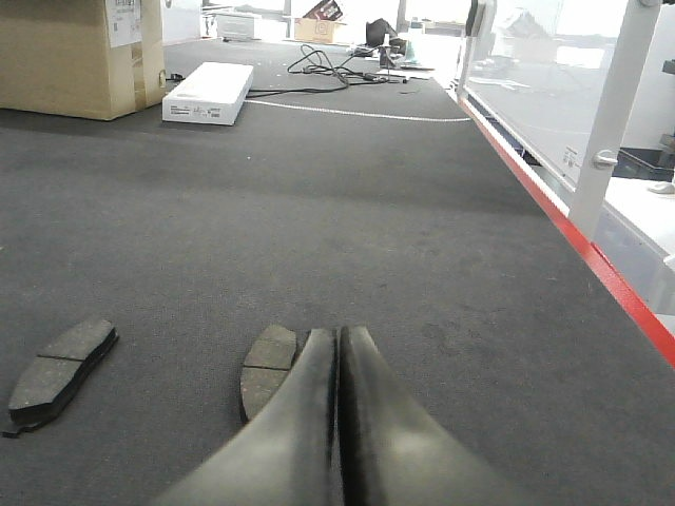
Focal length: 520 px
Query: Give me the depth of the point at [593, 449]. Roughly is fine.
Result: 34 cm
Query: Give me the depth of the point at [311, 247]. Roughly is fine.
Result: 58 cm
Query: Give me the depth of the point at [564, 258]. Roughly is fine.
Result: 61 cm
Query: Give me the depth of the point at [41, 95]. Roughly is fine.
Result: 100 cm
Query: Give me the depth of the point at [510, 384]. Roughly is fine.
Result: 39 cm
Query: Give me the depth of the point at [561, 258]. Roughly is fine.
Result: 60 cm
